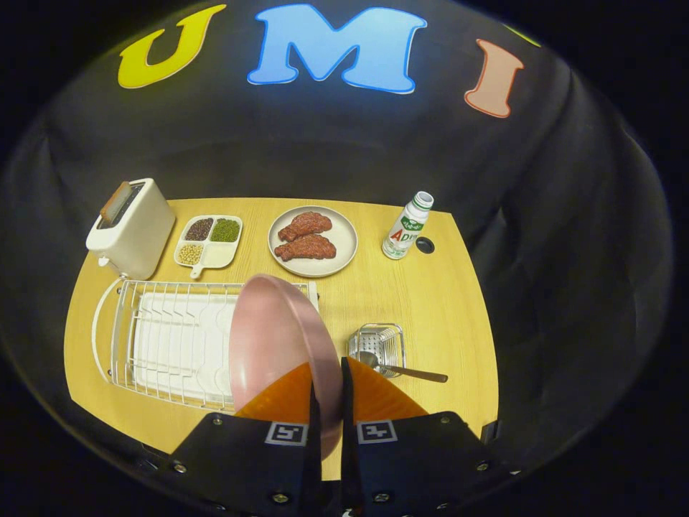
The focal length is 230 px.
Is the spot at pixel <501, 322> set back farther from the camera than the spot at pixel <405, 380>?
yep
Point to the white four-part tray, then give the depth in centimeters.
<209, 240>, 47 centimetres
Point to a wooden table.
<440, 301>
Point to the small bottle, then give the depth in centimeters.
<405, 227>, 45 centimetres
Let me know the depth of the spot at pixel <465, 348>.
about 43 centimetres
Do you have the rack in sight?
yep
